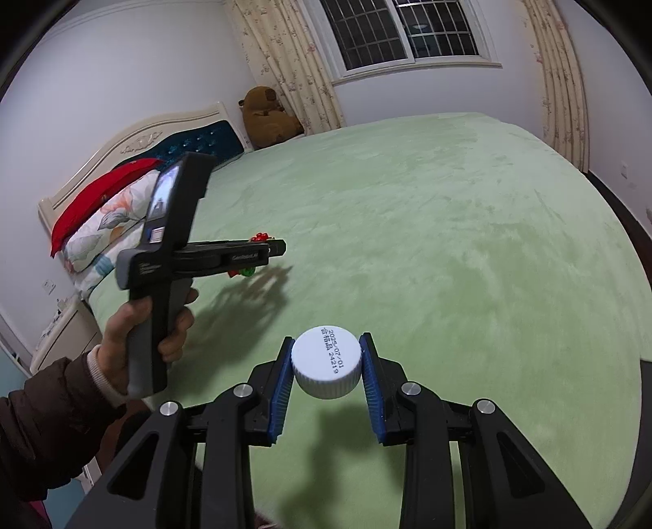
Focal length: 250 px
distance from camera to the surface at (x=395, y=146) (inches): 26
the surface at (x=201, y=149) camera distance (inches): 62
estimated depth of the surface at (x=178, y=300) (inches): 8
